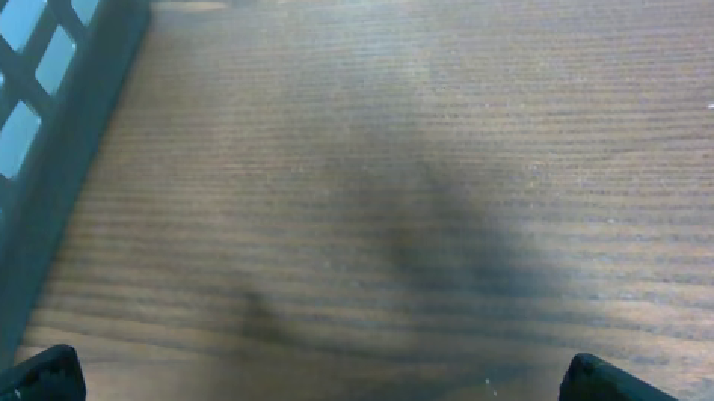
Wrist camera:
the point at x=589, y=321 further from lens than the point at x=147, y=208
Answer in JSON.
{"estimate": false}
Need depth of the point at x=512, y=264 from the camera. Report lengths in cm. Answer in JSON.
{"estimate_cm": 17.7}
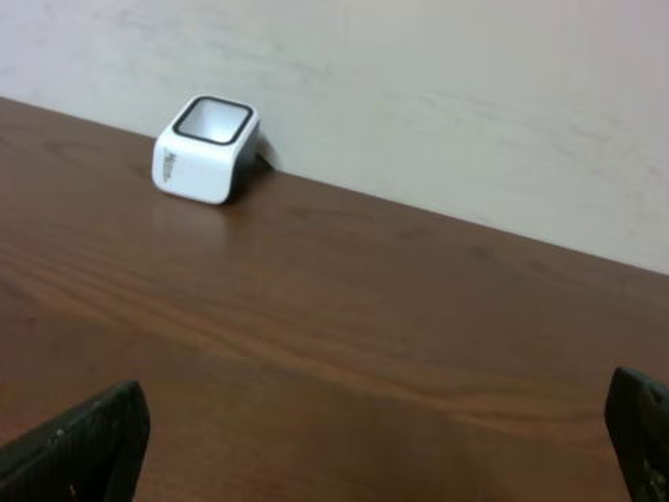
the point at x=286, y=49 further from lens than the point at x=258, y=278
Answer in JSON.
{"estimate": true}
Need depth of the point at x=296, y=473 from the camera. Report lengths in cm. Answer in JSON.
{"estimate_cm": 26.1}
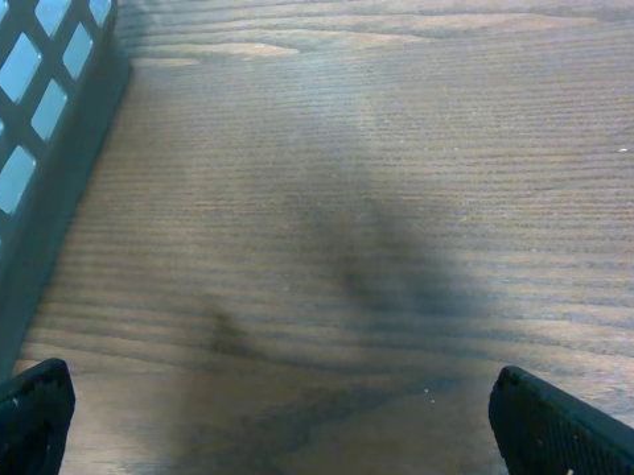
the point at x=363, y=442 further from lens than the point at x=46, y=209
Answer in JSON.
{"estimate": false}
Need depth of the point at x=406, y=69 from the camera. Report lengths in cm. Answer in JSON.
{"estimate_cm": 23.5}
